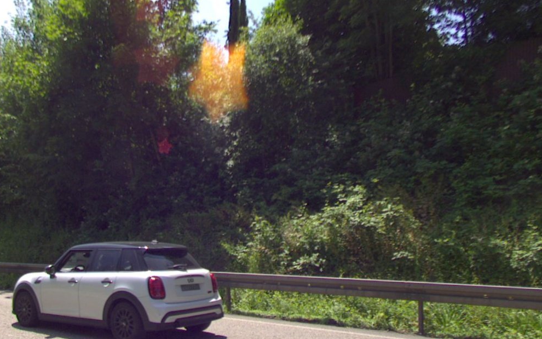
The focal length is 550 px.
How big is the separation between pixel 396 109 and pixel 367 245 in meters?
6.03

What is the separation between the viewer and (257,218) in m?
14.2

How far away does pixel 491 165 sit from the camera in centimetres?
1344

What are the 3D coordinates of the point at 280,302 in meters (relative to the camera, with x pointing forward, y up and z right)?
(6.63, -1.56, 0.11)

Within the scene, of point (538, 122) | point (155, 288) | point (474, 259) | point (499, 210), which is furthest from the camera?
point (538, 122)

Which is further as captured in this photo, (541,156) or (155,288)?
(541,156)

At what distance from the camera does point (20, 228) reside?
21340 millimetres

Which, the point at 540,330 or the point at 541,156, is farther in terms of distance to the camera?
the point at 541,156

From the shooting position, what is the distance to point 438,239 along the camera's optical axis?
11.7m

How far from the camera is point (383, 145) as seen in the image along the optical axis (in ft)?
49.5

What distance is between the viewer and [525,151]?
13194mm

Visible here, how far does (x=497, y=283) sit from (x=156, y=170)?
472 inches

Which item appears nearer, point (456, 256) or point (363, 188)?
point (456, 256)

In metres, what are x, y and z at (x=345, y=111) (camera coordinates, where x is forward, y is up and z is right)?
(17.06, 1.63, 2.10)

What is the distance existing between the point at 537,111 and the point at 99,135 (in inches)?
529

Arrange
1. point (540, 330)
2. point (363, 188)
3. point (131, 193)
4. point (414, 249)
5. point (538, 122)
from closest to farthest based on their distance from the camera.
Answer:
point (540, 330) < point (414, 249) < point (363, 188) < point (538, 122) < point (131, 193)

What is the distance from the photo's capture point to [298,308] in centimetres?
695

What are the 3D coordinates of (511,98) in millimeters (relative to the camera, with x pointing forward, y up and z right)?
(15980, 1727, 6135)

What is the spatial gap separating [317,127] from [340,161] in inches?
78.1

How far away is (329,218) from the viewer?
1274cm

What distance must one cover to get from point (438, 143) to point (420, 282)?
16.3 feet

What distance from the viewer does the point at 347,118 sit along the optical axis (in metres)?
17.5

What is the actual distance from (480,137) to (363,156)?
287 centimetres
